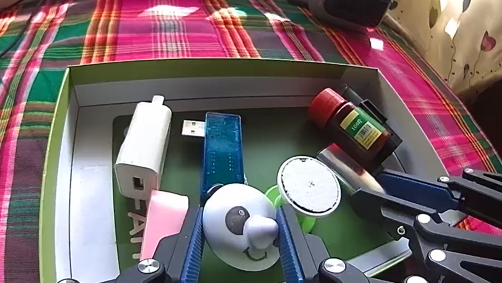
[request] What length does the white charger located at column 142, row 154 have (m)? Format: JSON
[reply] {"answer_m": 0.052}
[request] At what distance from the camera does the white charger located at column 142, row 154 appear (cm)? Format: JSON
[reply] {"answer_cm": 11.9}
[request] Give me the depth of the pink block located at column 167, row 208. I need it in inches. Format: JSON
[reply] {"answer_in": 4.7}
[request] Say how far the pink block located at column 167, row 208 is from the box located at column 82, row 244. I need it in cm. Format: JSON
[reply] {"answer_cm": 5.1}
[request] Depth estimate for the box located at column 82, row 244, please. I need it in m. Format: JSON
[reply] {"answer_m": 0.116}
